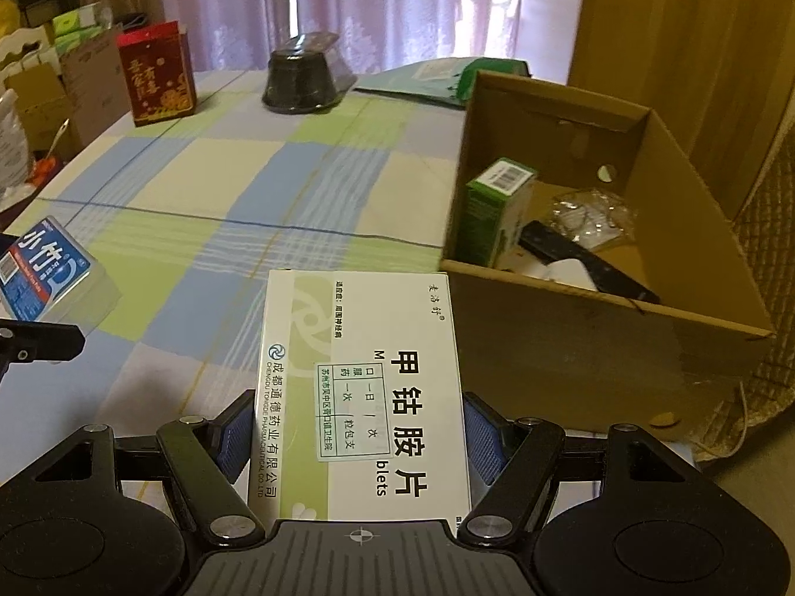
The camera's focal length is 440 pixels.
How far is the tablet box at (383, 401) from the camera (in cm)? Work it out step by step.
Real size: about 6.2 cm
Endpoints: (256, 398), (461, 403)
Apparent size = sqrt((461 - 256)^2 + (403 - 398)^2) = 205 px
Distance from the camera = focal length * real size / apparent size = 440 * 6.2 / 205 = 13.3 cm
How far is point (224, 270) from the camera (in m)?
0.39
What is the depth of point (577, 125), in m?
0.42
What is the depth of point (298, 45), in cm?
61.2
